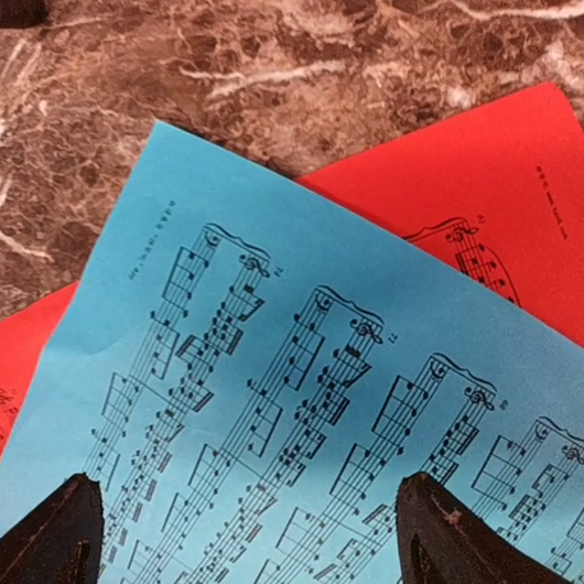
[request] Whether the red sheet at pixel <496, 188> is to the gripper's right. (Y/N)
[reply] Y
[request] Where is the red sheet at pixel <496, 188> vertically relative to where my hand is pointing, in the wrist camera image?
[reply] 6 centimetres up
